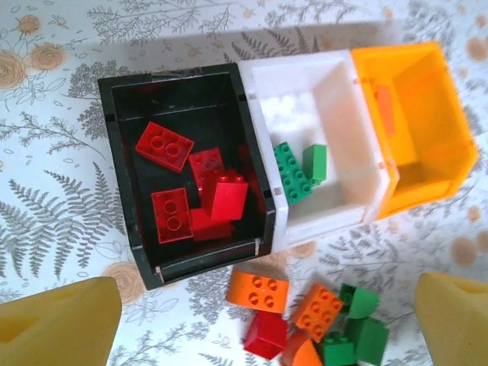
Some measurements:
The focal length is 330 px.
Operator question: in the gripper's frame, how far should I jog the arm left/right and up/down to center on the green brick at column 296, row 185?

right: 3.5 cm / down: 9.9 cm

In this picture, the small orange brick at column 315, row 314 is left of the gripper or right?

right

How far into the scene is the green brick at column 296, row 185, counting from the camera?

35.4 cm

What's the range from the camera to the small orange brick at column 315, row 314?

33.7 cm

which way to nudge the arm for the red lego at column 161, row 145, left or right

left

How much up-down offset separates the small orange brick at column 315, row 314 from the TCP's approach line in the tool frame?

down: 20.9 cm

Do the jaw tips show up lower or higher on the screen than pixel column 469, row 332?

higher

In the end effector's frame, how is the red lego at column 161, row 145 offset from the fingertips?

left: 10.2 cm / down: 4.9 cm / forward: 23.4 cm

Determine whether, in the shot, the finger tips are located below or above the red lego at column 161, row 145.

below

